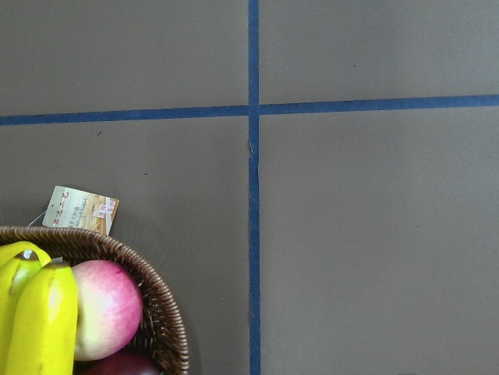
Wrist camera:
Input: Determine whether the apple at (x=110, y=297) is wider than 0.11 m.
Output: No
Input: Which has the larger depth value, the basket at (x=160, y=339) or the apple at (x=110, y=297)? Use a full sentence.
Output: From the camera's viewpoint, the farther of the basket at (x=160, y=339) and the apple at (x=110, y=297) is the basket.
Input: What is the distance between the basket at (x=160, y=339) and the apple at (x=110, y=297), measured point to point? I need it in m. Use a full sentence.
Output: distance from the basket at (x=160, y=339) to the apple at (x=110, y=297) is roughly 0.08 m
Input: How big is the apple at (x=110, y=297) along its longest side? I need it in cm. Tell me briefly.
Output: Along its longest axis, the apple at (x=110, y=297) measures 8 cm.
